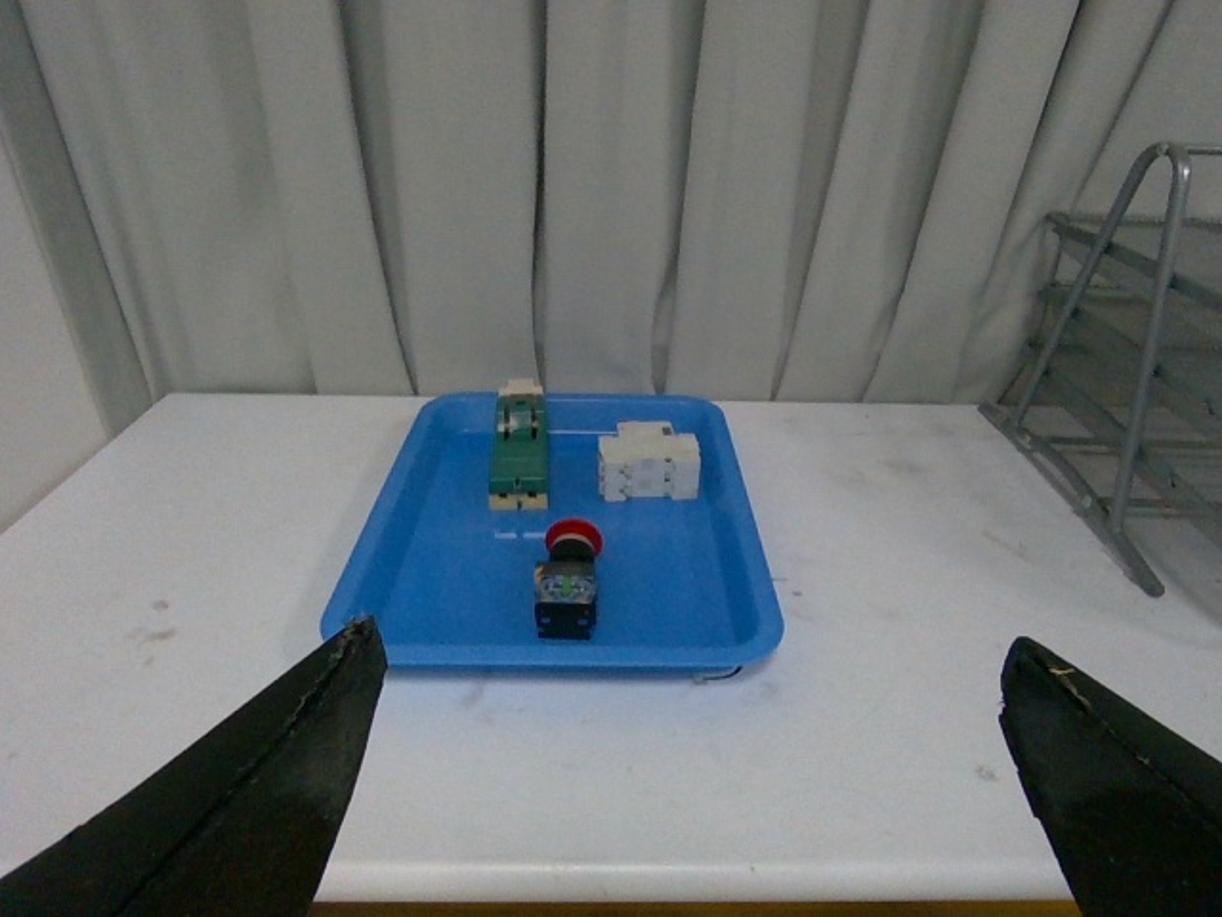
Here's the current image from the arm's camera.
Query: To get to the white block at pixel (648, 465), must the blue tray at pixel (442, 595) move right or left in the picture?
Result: Right
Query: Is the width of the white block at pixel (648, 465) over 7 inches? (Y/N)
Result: N
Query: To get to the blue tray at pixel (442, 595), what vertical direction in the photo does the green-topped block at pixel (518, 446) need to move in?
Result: Down
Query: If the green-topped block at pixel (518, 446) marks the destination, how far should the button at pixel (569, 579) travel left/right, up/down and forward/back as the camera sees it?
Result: Left: 1.9 inches; up: 3.4 inches; forward: 5.4 inches
